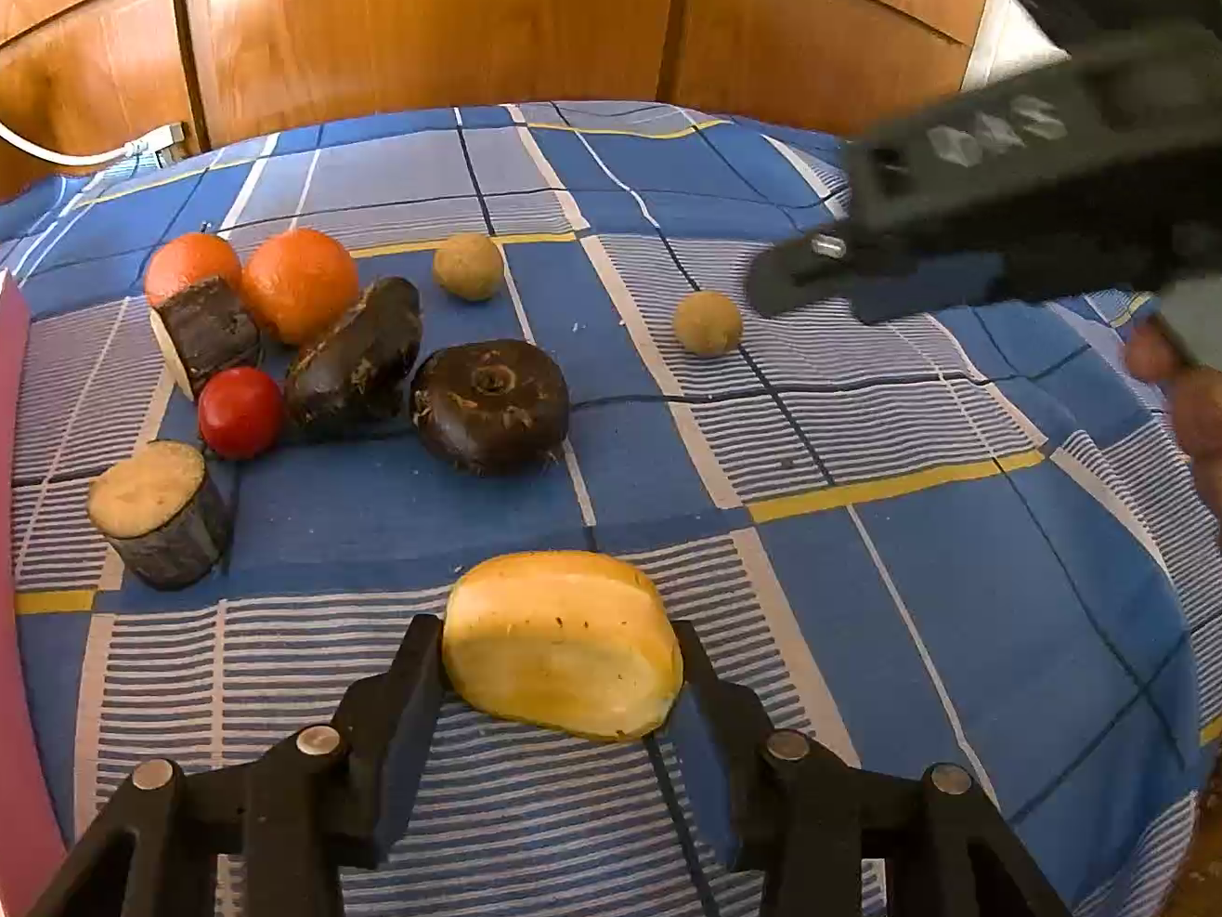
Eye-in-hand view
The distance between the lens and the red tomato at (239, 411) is 14 cm.
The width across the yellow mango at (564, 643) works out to 5 cm.
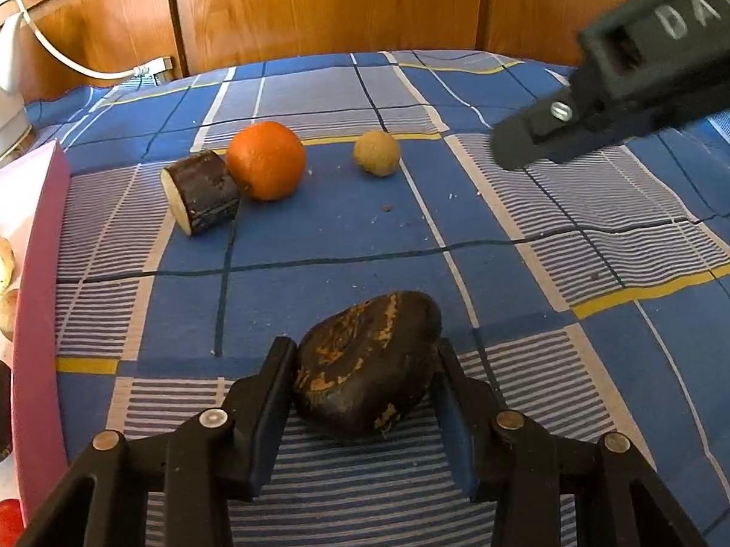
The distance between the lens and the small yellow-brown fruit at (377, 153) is 20 cm.
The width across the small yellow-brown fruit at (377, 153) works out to 3 cm.
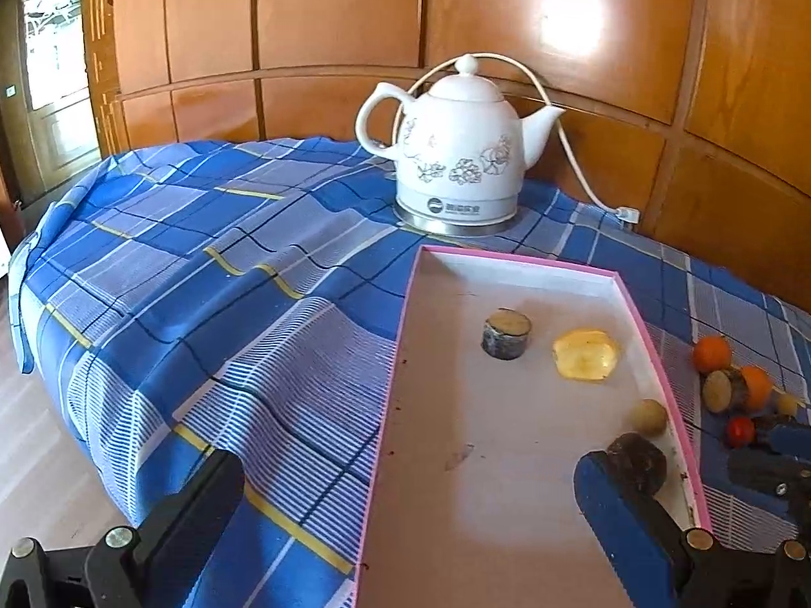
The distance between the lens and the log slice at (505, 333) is 27 cm.
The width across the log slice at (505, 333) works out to 3 cm.
